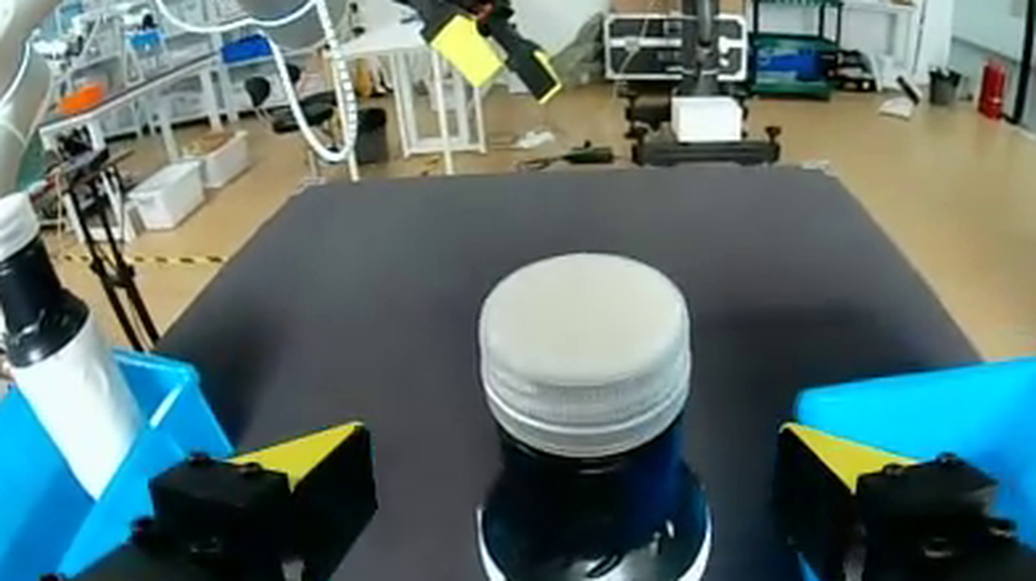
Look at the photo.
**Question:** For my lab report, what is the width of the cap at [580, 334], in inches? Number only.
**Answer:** 1.4

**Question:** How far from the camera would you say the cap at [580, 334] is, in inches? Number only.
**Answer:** 3.8

